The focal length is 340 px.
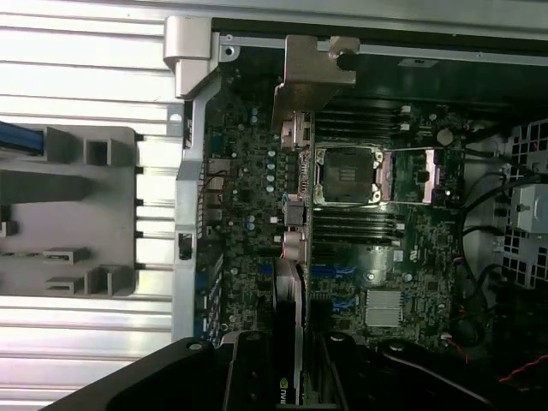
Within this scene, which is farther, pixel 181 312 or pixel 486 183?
pixel 486 183

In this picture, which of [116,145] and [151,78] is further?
[151,78]

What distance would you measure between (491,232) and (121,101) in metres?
0.490

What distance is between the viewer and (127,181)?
1.336ft

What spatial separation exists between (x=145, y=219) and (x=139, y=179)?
5.0 cm

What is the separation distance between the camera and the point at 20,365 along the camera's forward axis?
419 millimetres

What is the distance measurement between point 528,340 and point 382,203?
0.204 meters

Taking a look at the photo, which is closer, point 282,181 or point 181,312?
point 181,312

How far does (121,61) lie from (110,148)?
0.119 meters

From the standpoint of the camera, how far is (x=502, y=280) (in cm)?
41.4

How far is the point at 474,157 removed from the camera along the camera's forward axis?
419mm

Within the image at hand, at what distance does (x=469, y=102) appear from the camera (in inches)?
15.24

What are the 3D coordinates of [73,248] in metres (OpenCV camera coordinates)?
(-0.244, 0.048, 0.408)

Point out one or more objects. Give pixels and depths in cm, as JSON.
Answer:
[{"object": "CPU socket", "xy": [347, 175], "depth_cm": 39.9}, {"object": "gpu", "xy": [291, 283], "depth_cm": 13.9}]

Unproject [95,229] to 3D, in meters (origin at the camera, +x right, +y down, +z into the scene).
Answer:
(-0.217, 0.024, 0.409)

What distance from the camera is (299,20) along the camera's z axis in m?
0.405

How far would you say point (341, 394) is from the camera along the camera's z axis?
76 millimetres

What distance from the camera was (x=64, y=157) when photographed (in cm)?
39.2
